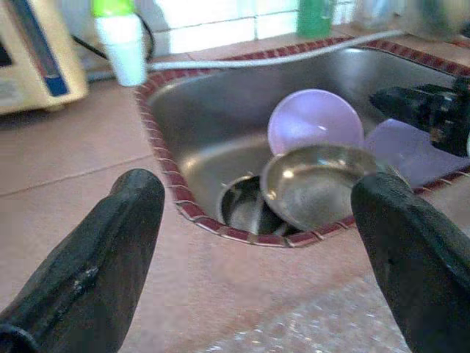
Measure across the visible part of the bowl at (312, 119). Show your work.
Physical size ≈ 13.1 cm
Edge pixels: (269, 124), (358, 115)
Size in the image = sqrt((358 - 269)^2 + (124 - 115)^2) = 89 px
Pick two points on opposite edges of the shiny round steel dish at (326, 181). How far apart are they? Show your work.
Physical size ≈ 13.6 cm
Edge pixels: (267, 202), (381, 162)
Size in the image = sqrt((381 - 267)^2 + (202 - 162)^2) = 121 px
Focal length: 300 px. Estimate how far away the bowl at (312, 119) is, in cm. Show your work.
Distance from the camera = focal length * physical size / size in the image = 300 * 13.1 / 89 = 44.2 cm
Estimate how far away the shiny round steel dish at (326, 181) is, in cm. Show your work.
Distance from the camera = focal length * physical size / size in the image = 300 * 13.6 / 121 = 33.7 cm
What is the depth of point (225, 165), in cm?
47.9
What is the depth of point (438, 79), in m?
0.430
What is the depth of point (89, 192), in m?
0.235
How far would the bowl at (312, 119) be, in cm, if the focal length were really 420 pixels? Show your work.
Distance from the camera = focal length * physical size / size in the image = 420 * 13.1 / 89 = 61.8 cm
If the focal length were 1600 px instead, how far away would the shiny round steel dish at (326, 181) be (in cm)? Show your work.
Distance from the camera = focal length * physical size / size in the image = 1600 * 13.6 / 121 = 179.8 cm
